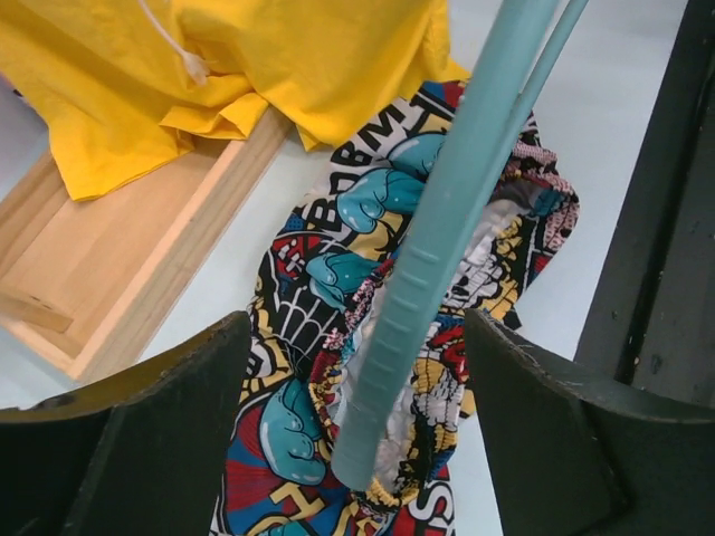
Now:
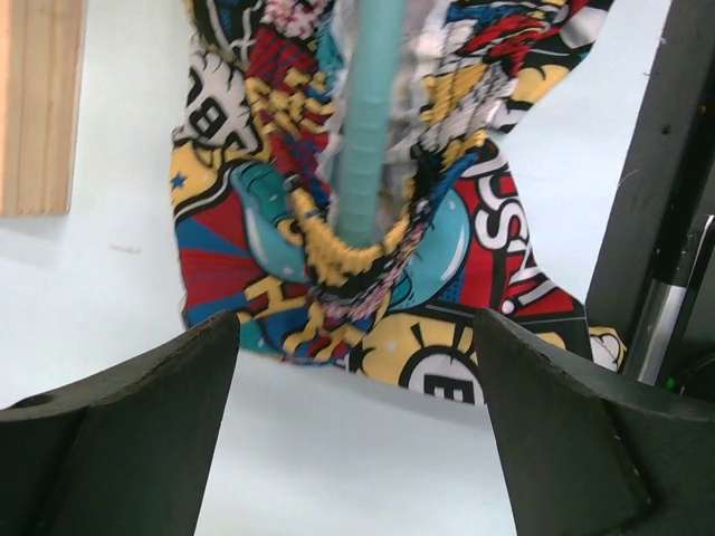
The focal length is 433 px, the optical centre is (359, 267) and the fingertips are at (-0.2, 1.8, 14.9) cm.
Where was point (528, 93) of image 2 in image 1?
[467, 406]
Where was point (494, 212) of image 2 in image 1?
[425, 490]
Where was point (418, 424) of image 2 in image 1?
out of view
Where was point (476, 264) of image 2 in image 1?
[401, 527]
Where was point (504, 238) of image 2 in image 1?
[429, 513]
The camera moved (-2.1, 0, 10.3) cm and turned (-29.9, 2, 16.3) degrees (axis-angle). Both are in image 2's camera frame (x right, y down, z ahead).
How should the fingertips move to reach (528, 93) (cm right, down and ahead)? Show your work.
Same point in image 1: (467, 406)
Lens distortion: small
Corrected for the turn = (467, 406) rotated by (29.9, -2, -16.3) degrees = (452, 144)
Shift in x = 452 - 528 = -76 px
Pixels from centre = 452 - 359 = 93 px
Depth = (focal length * move right - pixels from centre * move ahead) / shift = (433 * (-2.1) - 93 * 10.3) / (-76) = (-909.3 - 957.9) / (-76) = -1867.2 / (-76) = 24.6 cm
Right of the camera: about 9.7 cm
Down from the camera: about -10.0 cm
From the fingertips = (right, down, depth) - fingertips = (9.7, -10.0, 24.6) - (-0.2, 1.8, 14.9) = (9.9, -11.8, 9.7) cm
Between the fingers? no
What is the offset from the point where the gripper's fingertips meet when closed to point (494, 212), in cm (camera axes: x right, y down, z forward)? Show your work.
Same point in image 1: (425, 490)
Lens distortion: small
Corrected for the turn = (425, 490) rotated by (29.9, -2, -16.3) degrees = (427, 227)
Shift in x = 427 - 494 = -67 px
Pixels from centre = 427 - 359 = 68 px
Depth = (focal length * move right - pixels from centre * move ahead) / shift = (433 * (-2.1) - 68 * 10.3) / (-67) = (-909.3 - 700.4) / (-67) = -1609.7 / (-67) = 24.0 cm
Right of the camera = (x - centre x) * depth / focal length = (494 - 359) * 24.0 / 433 = 7.5 cm
Down from the camera = (y - centre y) * depth / focal length = (212 - 267) * 24.0 / 433 = -3.0 cm
From the fingertips = (right, down, depth) - fingertips = (7.5, -3.0, 24.0) - (-0.2, 1.8, 14.9) = (7.7, -4.8, 9.1) cm
Between the fingers? no
